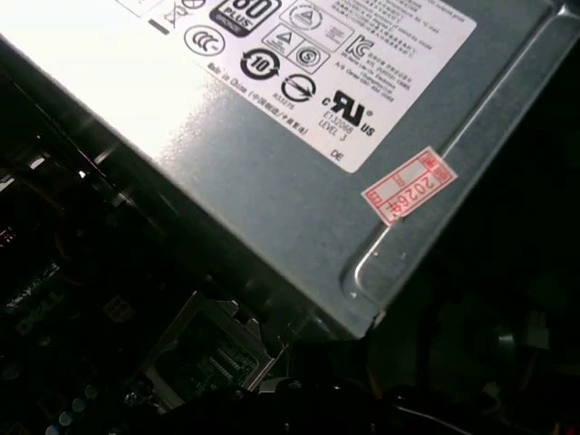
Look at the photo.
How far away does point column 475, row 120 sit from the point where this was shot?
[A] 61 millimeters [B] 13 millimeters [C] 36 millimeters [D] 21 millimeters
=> [A] 61 millimeters
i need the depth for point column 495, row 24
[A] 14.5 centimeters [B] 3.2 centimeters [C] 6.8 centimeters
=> [C] 6.8 centimeters
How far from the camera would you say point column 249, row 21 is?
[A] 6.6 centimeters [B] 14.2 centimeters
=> [A] 6.6 centimeters
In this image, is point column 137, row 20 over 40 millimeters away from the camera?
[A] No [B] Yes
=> [B] Yes
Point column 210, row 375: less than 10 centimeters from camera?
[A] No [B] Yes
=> [A] No
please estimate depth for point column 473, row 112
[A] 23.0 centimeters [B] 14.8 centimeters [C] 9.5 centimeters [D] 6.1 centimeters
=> [D] 6.1 centimeters
